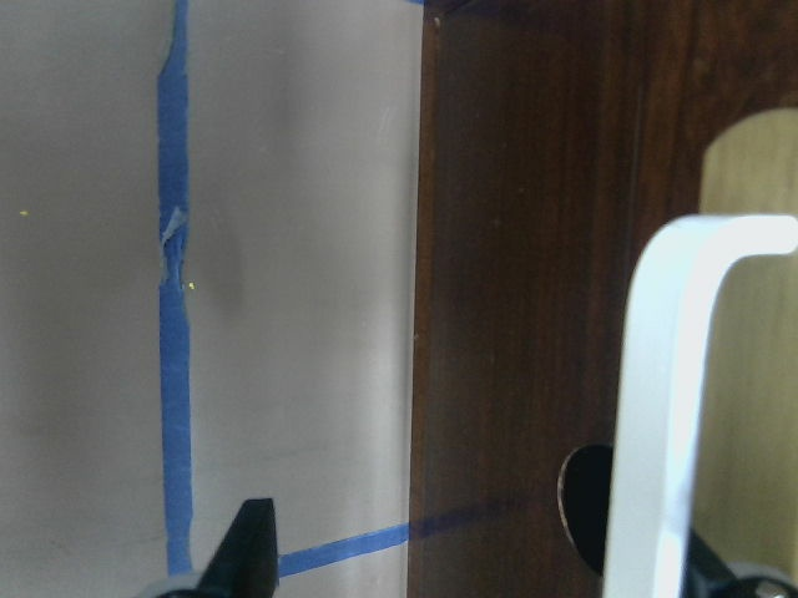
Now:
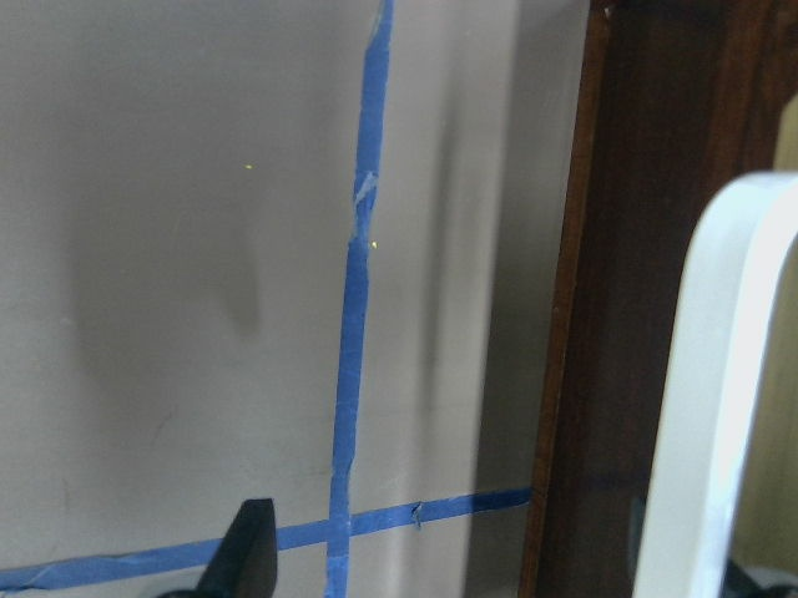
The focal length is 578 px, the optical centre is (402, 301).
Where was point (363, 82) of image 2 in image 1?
[158, 111]
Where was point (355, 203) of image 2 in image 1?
[163, 243]
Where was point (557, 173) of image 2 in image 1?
[404, 193]
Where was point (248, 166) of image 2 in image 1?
[24, 212]
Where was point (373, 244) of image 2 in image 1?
[190, 285]
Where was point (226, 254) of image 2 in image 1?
[5, 312]
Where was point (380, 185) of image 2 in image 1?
[192, 220]
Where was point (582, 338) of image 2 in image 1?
[439, 367]
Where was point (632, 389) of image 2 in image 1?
[481, 422]
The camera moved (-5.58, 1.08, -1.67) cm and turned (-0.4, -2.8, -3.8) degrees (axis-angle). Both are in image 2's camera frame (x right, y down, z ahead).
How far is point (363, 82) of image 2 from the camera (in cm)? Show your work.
Same point in image 1: (158, 111)
Lens distortion: small
With the camera's turn undone = (158, 111) rotated by (0.4, 2.8, 3.8) degrees = (203, 96)
Shift in x = 203 − 363 = -160 px
Pixels from centre = 203 − 402 = -199 px
Depth = (focal length × move right − pixels from centre × move ahead) / shift = (578 × (-5.58) − (-199) × (-1.67)) / (-160) = (-3225.24 − 332.33) / (-160) = -3557.57 / (-160) = 22.2 cm
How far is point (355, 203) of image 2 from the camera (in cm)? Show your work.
Same point in image 1: (163, 243)
Lens distortion: small
With the camera's turn undone = (163, 243) rotated by (0.4, 2.8, 3.8) degrees = (200, 226)
Shift in x = 200 − 355 = -155 px
Pixels from centre = 200 − 402 = -202 px
Depth = (focal length × move right − pixels from centre × move ahead) / shift = (578 × (-5.58) − (-202) × (-1.67)) / (-155) = (-3225.24 − 337.34) / (-155) = -3562.58 / (-155) = 23.0 cm
